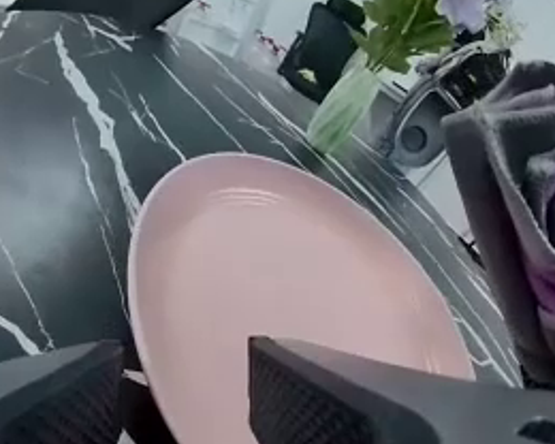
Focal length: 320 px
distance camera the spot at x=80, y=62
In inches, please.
Around 10.7 inches.
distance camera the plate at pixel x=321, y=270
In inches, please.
Around 10.0 inches.
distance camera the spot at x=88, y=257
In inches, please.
Around 5.7 inches.
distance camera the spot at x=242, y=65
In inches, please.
Around 23.7 inches.
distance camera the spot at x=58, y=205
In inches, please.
Around 6.0 inches.
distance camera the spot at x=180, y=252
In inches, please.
Around 7.1 inches.
